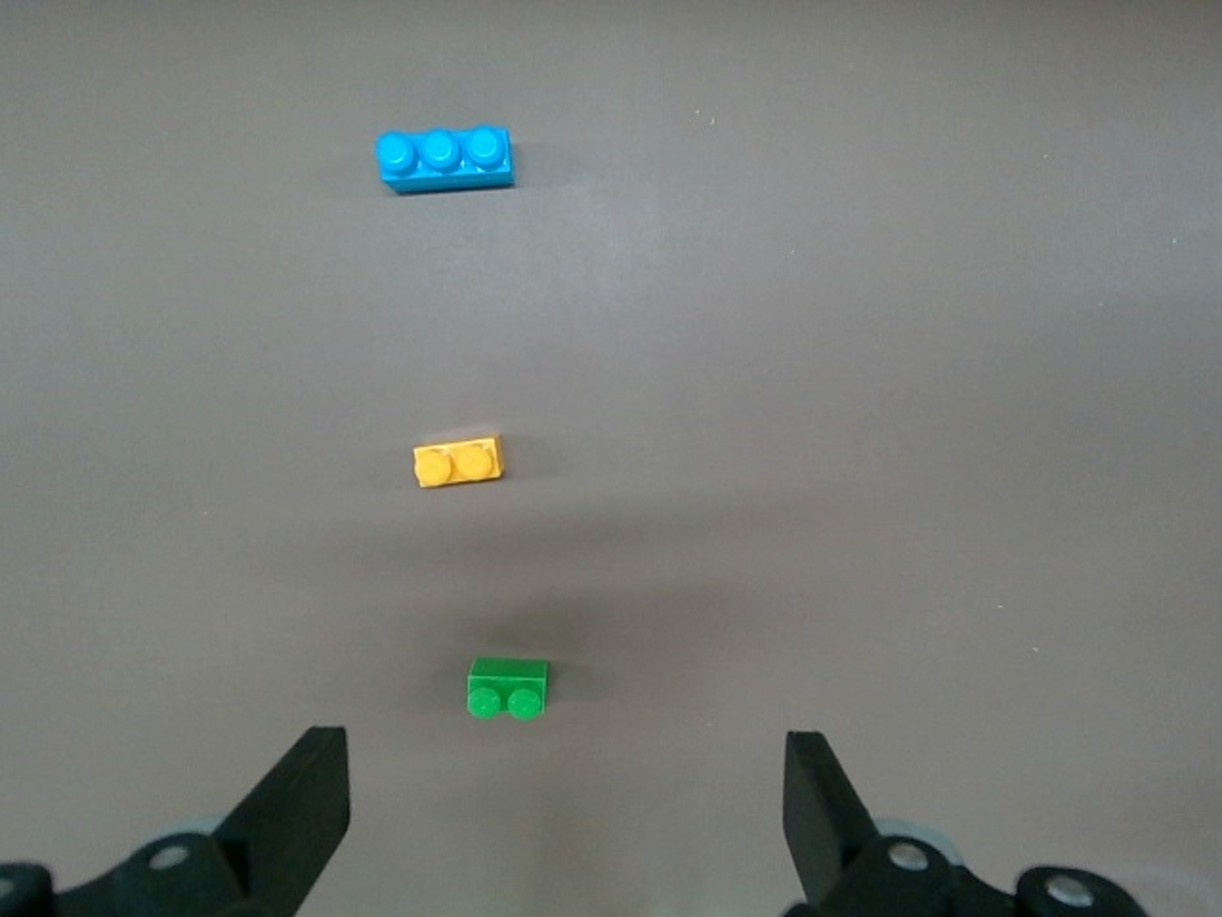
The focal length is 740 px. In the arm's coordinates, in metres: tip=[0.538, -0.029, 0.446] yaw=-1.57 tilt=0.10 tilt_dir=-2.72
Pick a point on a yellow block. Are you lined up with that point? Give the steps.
Yellow block: at (472, 459)
Spot straight below the gripper: (581, 444)
Offset right in the image ≈ -0.083 m
Offset up in the image ≈ -0.001 m
Image right, in the arm's axes = (cos(yaw), sin(yaw)) = (cos(-1.57), sin(-1.57)) = (0.001, -1.000)
Image up, in the arm's axes = (-sin(yaw), cos(yaw)) = (1.000, 0.001)
Move = offset right × image right + offset up × image up = -0.083 × (0.001, -1.000) + (-0.001) × (1.000, 0.001) = (-0.001, 0.083) m
Goal = tip + move = (0.538, -0.029) + (-0.001, 0.083) = (0.537, 0.054) m
Distance to move = √((-0.001)² + 0.083²) = 0.083 m
Lined up (within 0.02 m)? 0.083 ≥ 0.02, so no
